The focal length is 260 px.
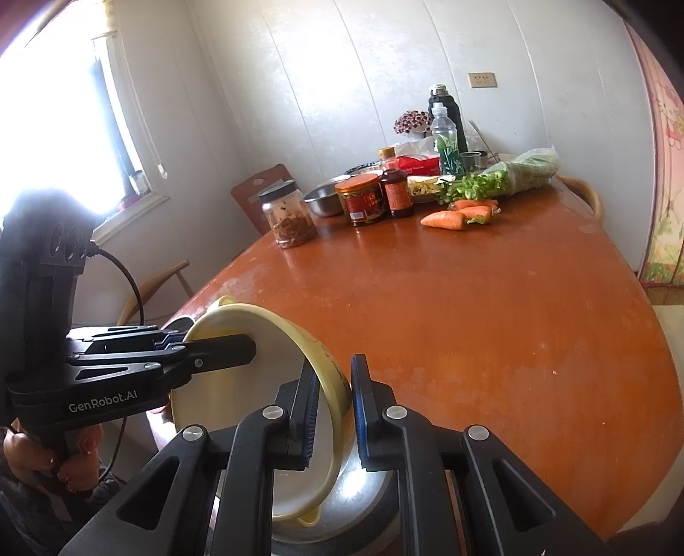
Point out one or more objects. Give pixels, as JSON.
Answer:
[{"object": "steel bowl", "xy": [364, 505]}]

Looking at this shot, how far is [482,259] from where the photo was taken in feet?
1.116

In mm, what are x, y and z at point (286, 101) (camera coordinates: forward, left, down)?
(1124, 273, -1024)

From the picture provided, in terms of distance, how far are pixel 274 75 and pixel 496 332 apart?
5.010 ft

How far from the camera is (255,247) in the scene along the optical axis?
2.227 ft

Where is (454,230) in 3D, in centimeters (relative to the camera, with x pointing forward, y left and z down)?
(42.7, -20.7, -11.1)

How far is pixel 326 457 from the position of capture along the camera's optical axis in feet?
0.359

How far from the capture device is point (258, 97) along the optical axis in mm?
1145

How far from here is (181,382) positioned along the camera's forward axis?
4.14 inches

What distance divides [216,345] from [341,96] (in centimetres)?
132.8

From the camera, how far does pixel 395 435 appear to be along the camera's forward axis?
0.072 m

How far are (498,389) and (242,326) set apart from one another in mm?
209

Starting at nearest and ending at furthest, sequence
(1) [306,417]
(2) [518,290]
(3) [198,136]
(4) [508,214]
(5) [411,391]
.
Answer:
(1) [306,417]
(5) [411,391]
(2) [518,290]
(4) [508,214]
(3) [198,136]

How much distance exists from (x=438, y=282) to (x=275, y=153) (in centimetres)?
140.2

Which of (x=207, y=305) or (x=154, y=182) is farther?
(x=154, y=182)

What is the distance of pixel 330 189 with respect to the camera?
2.371ft

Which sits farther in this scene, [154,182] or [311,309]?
[154,182]

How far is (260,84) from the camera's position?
1.087 m
